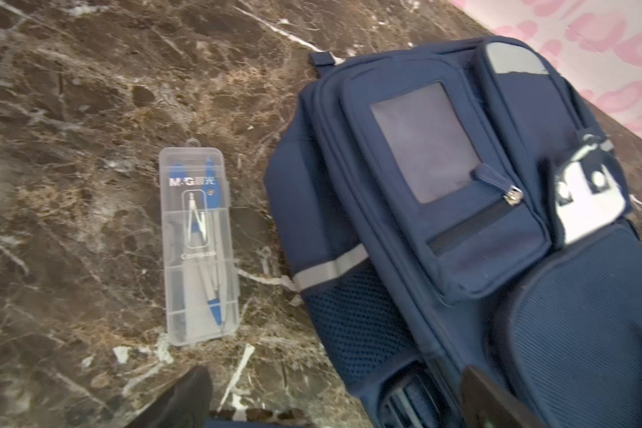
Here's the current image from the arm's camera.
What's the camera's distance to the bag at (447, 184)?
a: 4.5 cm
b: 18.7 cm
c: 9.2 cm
b

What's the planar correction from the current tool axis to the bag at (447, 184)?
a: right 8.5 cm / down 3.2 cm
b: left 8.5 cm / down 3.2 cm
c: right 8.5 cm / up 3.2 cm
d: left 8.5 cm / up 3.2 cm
c

